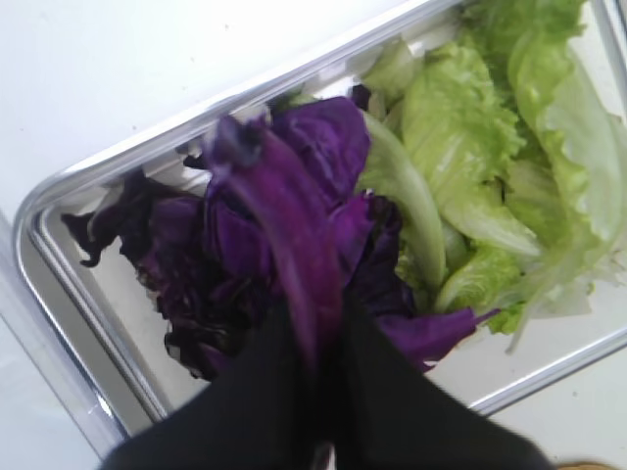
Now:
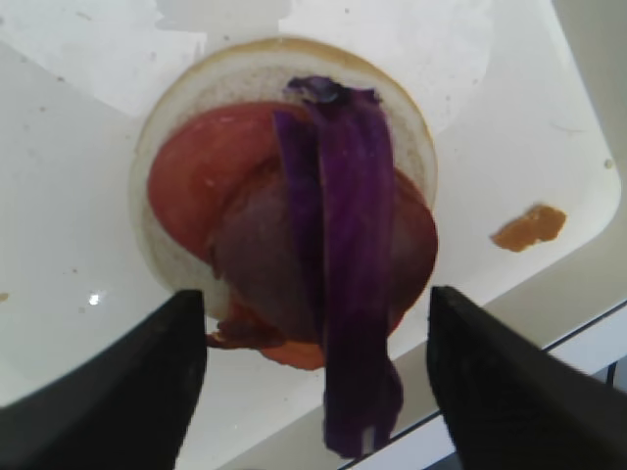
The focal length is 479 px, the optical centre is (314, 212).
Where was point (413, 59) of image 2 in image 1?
out of view
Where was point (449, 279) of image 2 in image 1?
out of view
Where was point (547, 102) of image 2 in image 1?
out of view
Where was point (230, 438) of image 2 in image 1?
out of view
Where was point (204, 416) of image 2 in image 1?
out of view
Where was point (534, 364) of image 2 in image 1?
on the gripper
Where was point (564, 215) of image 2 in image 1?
out of view
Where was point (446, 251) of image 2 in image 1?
out of view
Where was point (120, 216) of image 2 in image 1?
out of view
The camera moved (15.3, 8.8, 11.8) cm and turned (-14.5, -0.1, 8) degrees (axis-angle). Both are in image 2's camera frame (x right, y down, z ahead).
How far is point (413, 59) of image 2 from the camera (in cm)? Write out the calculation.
Match in image 1: out of view, so can't triangulate
Depth ~ 14.4 cm
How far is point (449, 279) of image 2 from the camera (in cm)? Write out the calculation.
Match in image 1: out of view, so can't triangulate
Depth ~ 18.1 cm
